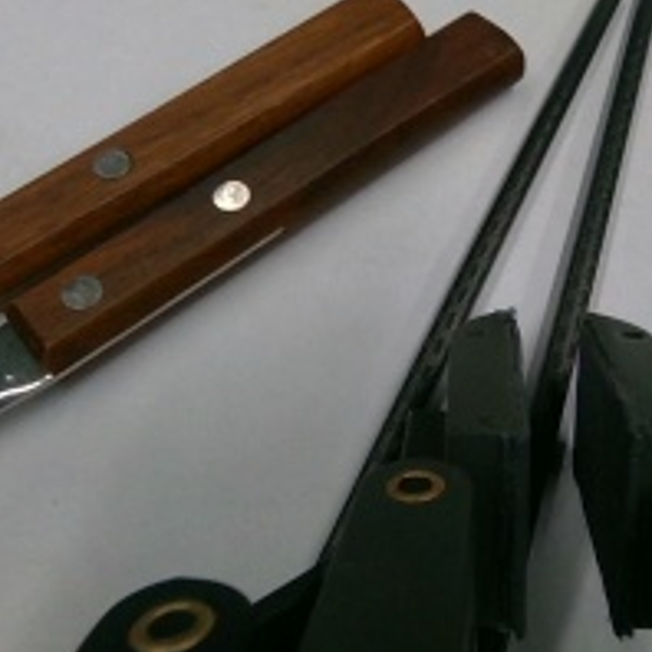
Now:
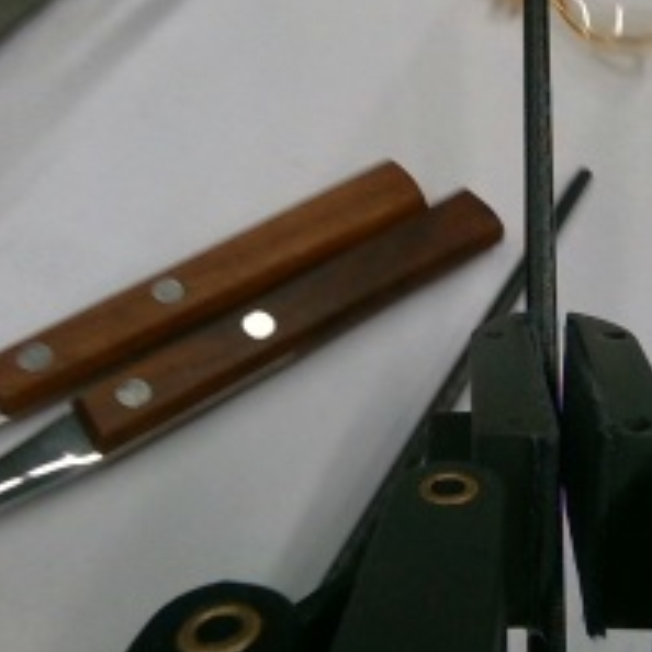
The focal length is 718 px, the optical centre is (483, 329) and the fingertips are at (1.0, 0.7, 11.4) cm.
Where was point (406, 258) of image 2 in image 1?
[408, 101]
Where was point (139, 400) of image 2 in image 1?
[91, 301]
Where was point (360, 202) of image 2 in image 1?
[342, 37]
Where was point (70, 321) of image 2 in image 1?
out of view
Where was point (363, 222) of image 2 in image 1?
[349, 61]
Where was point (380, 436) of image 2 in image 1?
[397, 323]
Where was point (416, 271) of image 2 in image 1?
[422, 116]
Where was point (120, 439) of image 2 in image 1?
[72, 353]
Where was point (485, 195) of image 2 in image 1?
[497, 17]
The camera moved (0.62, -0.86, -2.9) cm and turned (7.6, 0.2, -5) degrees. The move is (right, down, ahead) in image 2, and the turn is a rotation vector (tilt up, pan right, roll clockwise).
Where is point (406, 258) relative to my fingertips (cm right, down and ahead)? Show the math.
Same point in image 1: (408, 101)
Lens distortion: small
With the camera's turn undone = (408, 101) rotated by (-7.6, -0.2, 5) degrees = (423, 196)
Parallax in y = 196 - 258 = -62 px
Pixels from centre = 196 - 329 = -133 px
Depth = (focal length * move down - pixels from centre * move ahead) / parallax = (718 * (-0.86) - (-133) * (-2.9)) / (-62) = (-617.48 - 385.7) / (-62) = -1003.18 / (-62) = 16.2 cm
Right of the camera = (x - centre x) * depth / focal length = (406 - 483) * 16.2 / 718 = -1.7 cm
Down from the camera = (y - centre y) * depth / focal length = (258 - 329) * 16.2 / 718 = -1.6 cm
From the fingertips = (right, down, depth) - fingertips = (-1.7, -1.6, 16.2) - (1.0, 0.7, 11.4) = (-2.7, -2.3, 4.8) cm
Between the fingers? no
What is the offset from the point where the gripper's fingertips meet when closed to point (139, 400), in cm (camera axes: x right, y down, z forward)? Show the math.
Same point in image 1: (91, 301)
Lens distortion: small
With the camera's turn undone = (91, 301) rotated by (-7.6, -0.2, 5) degrees = (87, 362)
Parallax in x = 87 - 139 = -52 px
Pixels from centre = 87 - 483 = -396 px
Depth = (focal length * move right - pixels from centre * move ahead) / parallax = (718 * 0.62 - (-396) * (-2.9)) / (-52) = (445.16 - 1148.4) / (-52) = -703.24 / (-52) = 13.5 cm
Right of the camera = (x - centre x) * depth / focal length = (139 - 483) * 13.5 / 718 = -6.5 cm
Down from the camera = (y - centre y) * depth / focal length = (400 - 329) * 13.5 / 718 = 1.3 cm
From the fingertips = (right, down, depth) - fingertips = (-6.5, 1.3, 13.5) - (1.0, 0.7, 11.4) = (-7.5, 0.6, 2.1) cm
Between the fingers? no
